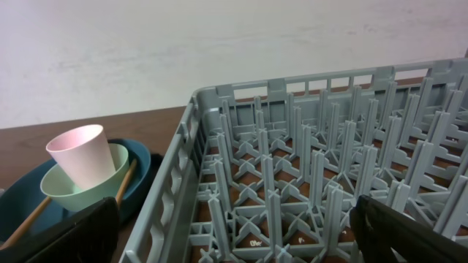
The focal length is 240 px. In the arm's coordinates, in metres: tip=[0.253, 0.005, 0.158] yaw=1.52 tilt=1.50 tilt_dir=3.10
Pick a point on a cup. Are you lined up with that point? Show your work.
Cup: pixel (78, 150)
Spot straight below the gripper: below the picture
Offset right in the picture: about -0.217 m
Offset up in the picture: about 0.194 m
Picture right, in the arm's axes = (cos(yaw), sin(yaw)) = (cos(1.52), sin(1.52)) = (0.051, 0.999)
Picture up, in the arm's axes = (-sin(yaw), cos(yaw)) = (-0.999, 0.051)
Move = offset right * picture right + offset up * picture up = -0.217 * (0.051, 0.999) + 0.194 * (-0.999, 0.051) = (-0.205, -0.207) m
New position = tip + move = (0.253, 0.005) + (-0.205, -0.207) = (0.048, -0.202) m
Length of the move = sqrt((-0.205)^2 + (-0.207)^2) = 0.291 m
Lined up (within 0.02 m)? 0.291 >= 0.02, so no
